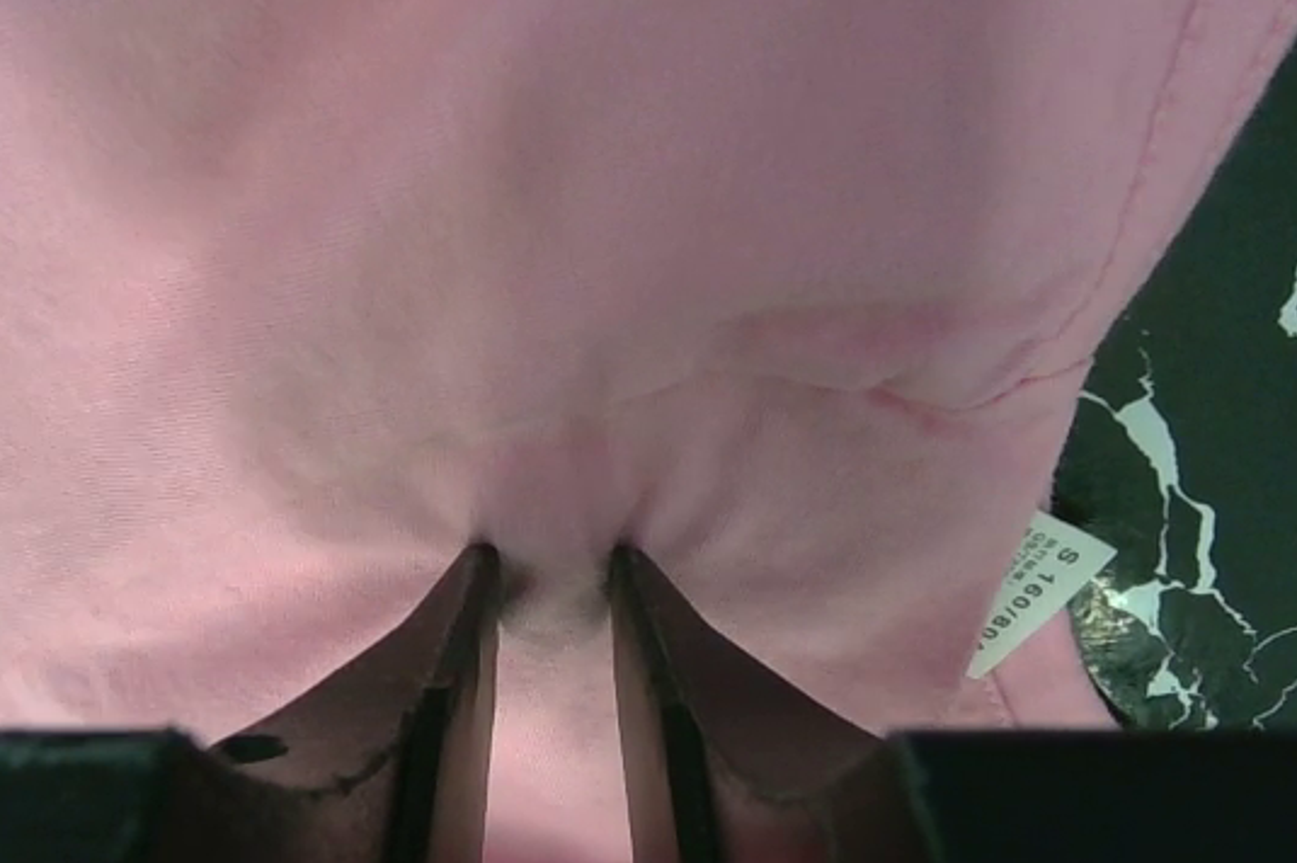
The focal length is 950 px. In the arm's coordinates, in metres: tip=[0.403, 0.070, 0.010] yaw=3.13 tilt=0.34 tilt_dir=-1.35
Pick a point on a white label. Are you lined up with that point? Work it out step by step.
White label: pixel (1038, 590)
Going straight down, the gripper lands at: (553, 570)
Offset right in the picture ≈ 0.076 m
Offset up in the picture ≈ -0.002 m
Picture right, in the arm's axes = (cos(yaw), sin(yaw)) = (cos(3.13), sin(3.13)) = (-1.000, 0.012)
Picture up, in the arm's axes = (-sin(yaw), cos(yaw)) = (-0.012, -1.000)
Move = offset right × picture right + offset up × picture up = 0.076 × (-1.000, 0.012) + (-0.002) × (-0.012, -1.000) = (-0.076, 0.003) m
New position = tip + move = (0.403, 0.070) + (-0.076, 0.003) = (0.327, 0.073) m
Length of the move = √((-0.076)² + 0.003²) = 0.076 m
Lined up (within 0.02 m)? 0.076 ≥ 0.02, so no
